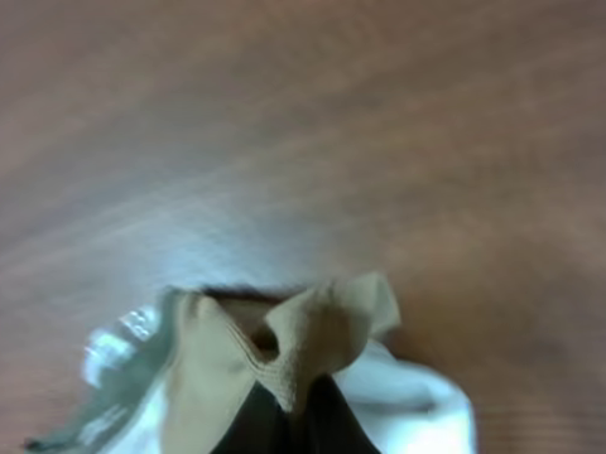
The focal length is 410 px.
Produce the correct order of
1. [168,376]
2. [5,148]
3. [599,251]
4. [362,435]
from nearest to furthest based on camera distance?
[362,435]
[599,251]
[168,376]
[5,148]

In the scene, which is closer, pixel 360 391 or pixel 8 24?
pixel 360 391

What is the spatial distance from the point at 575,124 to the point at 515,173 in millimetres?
23

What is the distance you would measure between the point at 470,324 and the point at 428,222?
38 millimetres

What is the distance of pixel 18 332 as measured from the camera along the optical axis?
249mm

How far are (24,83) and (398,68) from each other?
0.247 metres

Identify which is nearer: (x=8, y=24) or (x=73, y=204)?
(x=73, y=204)

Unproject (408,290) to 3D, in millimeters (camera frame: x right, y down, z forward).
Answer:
(38, 23, 150)

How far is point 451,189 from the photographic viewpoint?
14.6 cm

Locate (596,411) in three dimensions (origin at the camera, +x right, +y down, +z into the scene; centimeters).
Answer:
(8.9, 5.6, 12.3)

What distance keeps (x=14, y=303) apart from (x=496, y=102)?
285 millimetres

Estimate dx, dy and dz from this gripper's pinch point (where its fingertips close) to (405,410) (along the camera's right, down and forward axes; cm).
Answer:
(3.7, 3.0, 5.0)

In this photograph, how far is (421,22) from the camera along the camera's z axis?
0.508ft

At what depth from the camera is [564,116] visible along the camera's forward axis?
13.2cm

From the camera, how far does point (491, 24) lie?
5.66 inches

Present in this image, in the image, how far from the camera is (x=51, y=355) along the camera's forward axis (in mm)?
234

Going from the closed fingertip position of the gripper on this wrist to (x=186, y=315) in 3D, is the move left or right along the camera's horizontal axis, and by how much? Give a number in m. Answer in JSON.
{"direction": "left", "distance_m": 0.054}

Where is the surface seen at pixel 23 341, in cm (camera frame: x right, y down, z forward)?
(-16.9, 6.9, 24.6)

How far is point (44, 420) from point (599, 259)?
0.280 meters

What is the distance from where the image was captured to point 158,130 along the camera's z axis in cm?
21.0

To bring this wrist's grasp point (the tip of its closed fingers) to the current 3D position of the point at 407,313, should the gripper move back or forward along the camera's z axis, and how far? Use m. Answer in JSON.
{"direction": "forward", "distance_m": 0.054}

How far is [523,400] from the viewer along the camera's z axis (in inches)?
5.16

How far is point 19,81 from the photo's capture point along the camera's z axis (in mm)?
269

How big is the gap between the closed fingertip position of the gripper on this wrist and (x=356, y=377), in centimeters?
6.0

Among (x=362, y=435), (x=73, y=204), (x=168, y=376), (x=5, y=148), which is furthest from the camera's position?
(x=5, y=148)

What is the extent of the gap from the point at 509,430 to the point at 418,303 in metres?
0.049

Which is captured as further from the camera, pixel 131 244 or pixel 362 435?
pixel 131 244
